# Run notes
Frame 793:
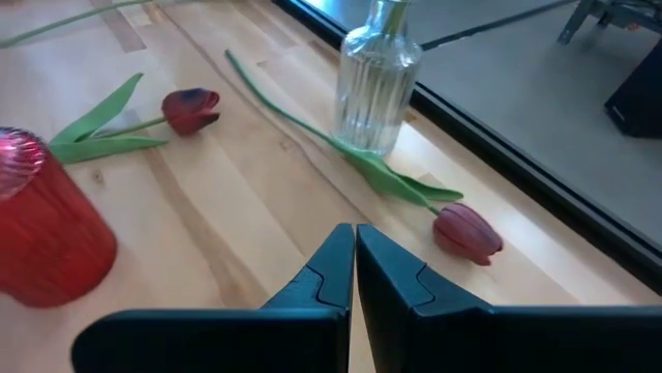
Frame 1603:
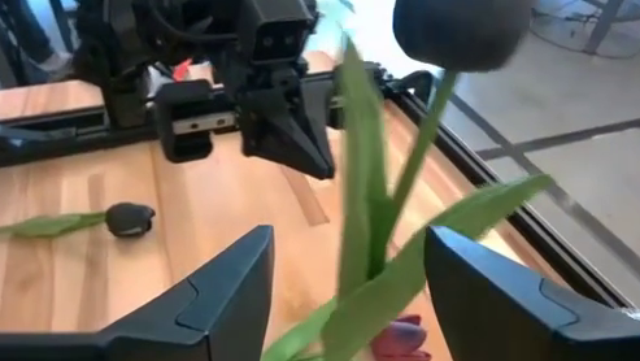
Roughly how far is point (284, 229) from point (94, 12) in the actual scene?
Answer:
11.3 inches
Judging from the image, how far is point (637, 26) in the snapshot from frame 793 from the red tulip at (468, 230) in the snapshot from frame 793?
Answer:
134.1 inches
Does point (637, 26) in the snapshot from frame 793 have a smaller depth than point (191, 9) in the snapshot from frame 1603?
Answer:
no
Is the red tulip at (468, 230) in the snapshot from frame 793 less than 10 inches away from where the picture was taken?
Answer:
yes
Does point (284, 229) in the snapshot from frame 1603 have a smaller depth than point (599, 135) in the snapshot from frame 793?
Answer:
yes
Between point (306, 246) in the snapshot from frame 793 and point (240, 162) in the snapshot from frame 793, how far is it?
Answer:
3.7 inches
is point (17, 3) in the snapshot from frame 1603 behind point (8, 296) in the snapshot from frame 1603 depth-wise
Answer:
yes
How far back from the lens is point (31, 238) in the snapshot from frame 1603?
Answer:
16.2 inches
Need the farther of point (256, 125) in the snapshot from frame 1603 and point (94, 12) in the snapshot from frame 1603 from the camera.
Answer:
point (94, 12) in the snapshot from frame 1603
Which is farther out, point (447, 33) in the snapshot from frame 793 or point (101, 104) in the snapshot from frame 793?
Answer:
point (447, 33) in the snapshot from frame 793
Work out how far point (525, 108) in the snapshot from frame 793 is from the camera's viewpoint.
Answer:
71.5 inches
